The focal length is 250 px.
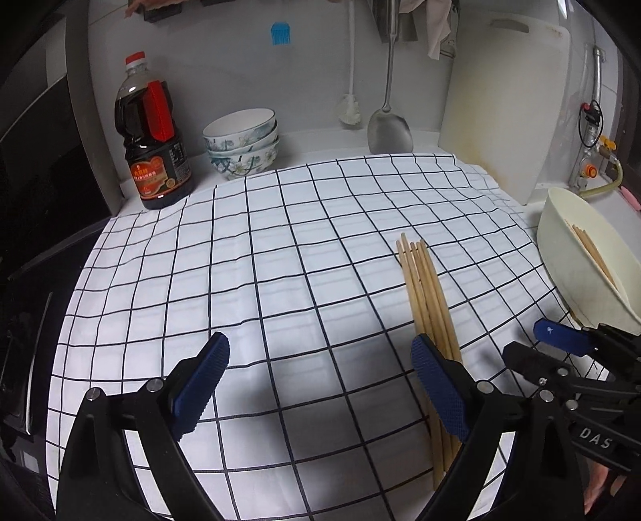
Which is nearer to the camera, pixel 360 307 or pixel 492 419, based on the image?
pixel 492 419

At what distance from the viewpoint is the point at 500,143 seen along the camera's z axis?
34.7 cm

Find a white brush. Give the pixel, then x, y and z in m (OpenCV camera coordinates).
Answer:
(350, 108), at (0.058, -0.309, 0.400)

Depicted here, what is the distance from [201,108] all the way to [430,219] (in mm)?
422

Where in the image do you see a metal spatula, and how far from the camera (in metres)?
(390,128), 0.374 metres

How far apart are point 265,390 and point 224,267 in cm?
13.5

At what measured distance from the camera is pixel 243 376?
0.166 metres

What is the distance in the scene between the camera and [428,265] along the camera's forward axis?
9.45 inches

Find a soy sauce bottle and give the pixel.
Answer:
[150, 136]

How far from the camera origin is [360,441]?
133 mm

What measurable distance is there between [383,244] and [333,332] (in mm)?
120

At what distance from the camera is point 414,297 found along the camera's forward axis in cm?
21.3

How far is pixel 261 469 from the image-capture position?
11.8 centimetres

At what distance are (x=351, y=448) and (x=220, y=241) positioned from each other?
0.805ft

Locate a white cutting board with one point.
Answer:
(504,100)

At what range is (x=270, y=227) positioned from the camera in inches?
11.17

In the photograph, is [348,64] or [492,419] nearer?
[492,419]

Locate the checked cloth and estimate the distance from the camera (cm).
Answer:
(248, 256), 25.1 cm

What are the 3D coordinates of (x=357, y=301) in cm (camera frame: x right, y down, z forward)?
(3.3, 2.9, 21.5)

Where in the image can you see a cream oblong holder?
[580,261]

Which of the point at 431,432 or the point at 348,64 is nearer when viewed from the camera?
the point at 431,432

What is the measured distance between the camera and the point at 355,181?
0.346 meters

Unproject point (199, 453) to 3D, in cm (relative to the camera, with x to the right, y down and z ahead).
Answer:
(-8.4, 13.0, 12.0)
